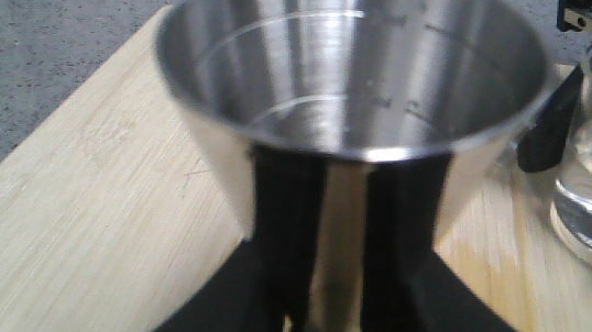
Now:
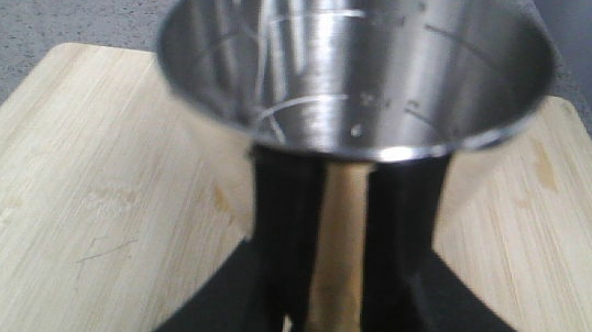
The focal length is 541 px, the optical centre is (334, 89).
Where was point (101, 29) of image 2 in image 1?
hidden
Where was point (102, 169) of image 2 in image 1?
hidden
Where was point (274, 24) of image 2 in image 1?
moved
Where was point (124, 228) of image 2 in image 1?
hidden
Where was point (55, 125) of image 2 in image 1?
hidden
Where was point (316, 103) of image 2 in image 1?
moved
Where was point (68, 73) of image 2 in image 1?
hidden
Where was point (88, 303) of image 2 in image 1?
[192, 209]
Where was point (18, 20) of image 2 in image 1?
out of view
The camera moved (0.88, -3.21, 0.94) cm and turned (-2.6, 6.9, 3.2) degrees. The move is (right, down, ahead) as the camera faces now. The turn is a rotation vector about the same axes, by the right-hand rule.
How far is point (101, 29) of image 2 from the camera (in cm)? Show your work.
In image 1: hidden, so can't triangulate
Depth by eye ≈ 33.8 cm
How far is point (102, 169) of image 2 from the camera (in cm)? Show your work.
In image 1: hidden, so can't triangulate
Depth by eye ≈ 22.1 cm
